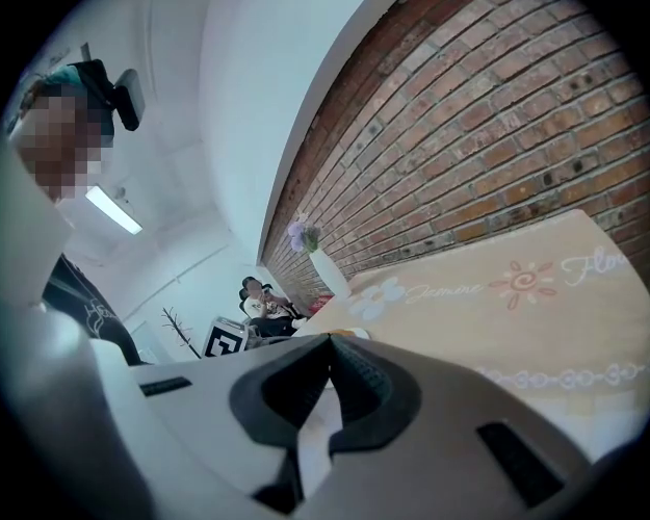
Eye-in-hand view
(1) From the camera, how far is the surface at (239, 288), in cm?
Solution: That's 294.7 centimeters.
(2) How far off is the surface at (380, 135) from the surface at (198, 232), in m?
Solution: approx 3.697 meters
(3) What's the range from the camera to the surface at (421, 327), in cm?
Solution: That's 24.0 centimeters.
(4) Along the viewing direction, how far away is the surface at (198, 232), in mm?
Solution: Looks like 2779 millimeters.
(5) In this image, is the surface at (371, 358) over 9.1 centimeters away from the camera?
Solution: no
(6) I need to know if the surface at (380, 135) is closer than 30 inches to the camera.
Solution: yes
